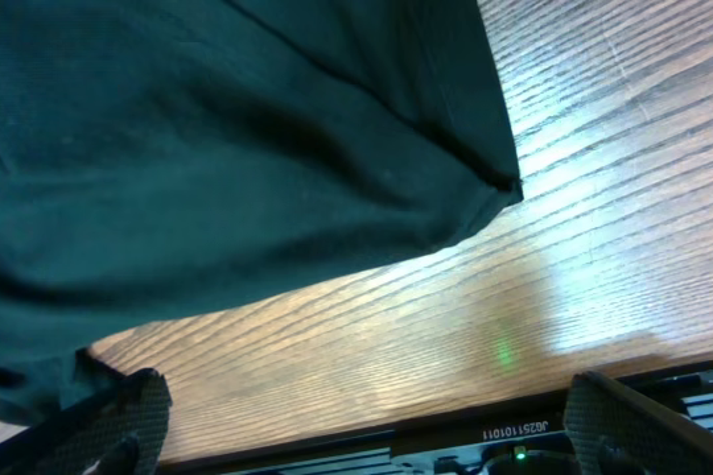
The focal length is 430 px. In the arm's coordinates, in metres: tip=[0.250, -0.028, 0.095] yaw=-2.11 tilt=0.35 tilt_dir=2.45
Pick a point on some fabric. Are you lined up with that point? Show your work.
Fabric: at (219, 152)
Where the gripper would land: (382, 150)
Error right in the picture ≈ -0.062 m
Error up in the picture ≈ 0.000 m
Picture right, in the arm's axes = (cos(yaw), sin(yaw)) = (cos(-2.11), sin(-2.11)) = (-0.513, -0.858)
Picture up, in the arm's axes = (-sin(yaw), cos(yaw)) = (0.858, -0.513)
Move = error right × picture right + error up × picture up = -0.062 × (-0.513, -0.858) + 0.000 × (0.858, -0.513) = (0.032, 0.053) m
Target = tip + move = (0.250, -0.028) + (0.032, 0.053) = (0.282, 0.025) m
Distance to move = √(0.032² + 0.053²) = 0.062 m
Lined up (within 0.02 m)? 0.062 ≥ 0.02, so no
